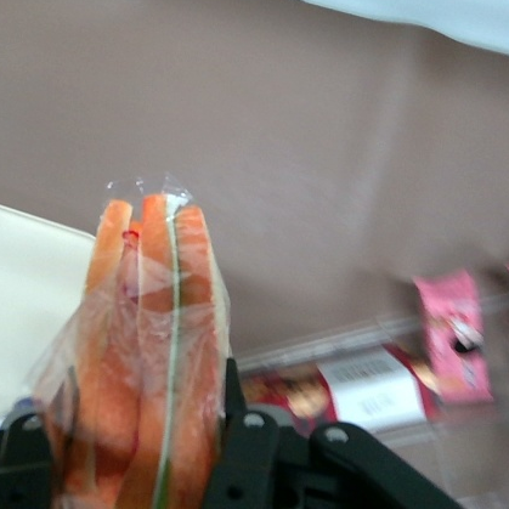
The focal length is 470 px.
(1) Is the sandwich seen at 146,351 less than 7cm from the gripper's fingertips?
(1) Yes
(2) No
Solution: (1) Yes
